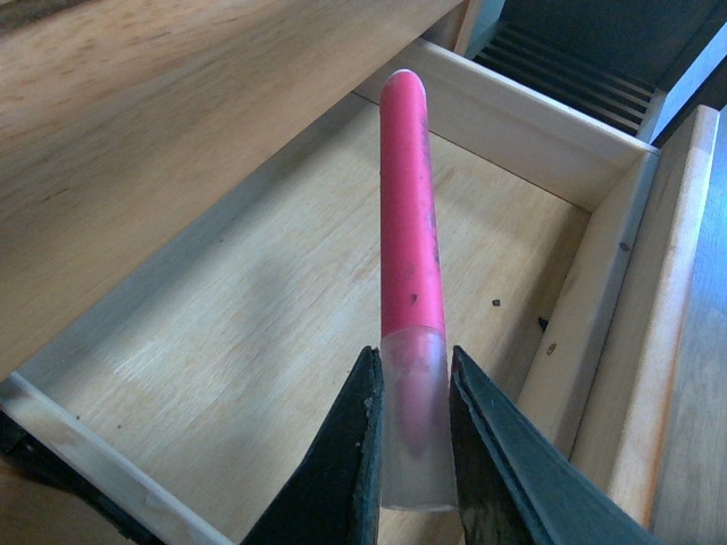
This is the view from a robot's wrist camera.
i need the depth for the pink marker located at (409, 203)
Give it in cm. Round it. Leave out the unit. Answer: 12
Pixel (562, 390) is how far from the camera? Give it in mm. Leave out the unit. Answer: 211
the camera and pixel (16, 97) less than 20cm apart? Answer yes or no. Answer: Yes
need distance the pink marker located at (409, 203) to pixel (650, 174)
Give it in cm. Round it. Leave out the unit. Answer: 26
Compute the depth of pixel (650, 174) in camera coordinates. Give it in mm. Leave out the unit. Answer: 303
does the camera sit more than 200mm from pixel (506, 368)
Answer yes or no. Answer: Yes
